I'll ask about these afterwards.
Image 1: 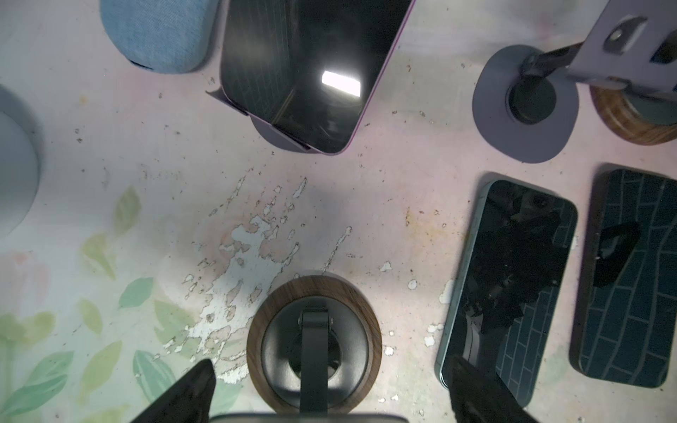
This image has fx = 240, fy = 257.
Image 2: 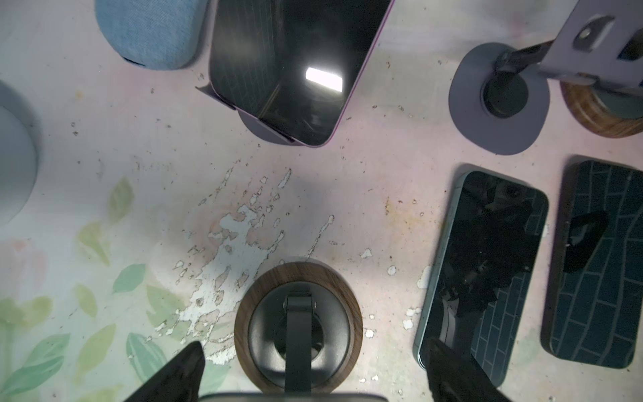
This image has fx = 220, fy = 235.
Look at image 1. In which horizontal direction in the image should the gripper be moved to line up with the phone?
Right

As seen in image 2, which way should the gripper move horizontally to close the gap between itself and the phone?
Right

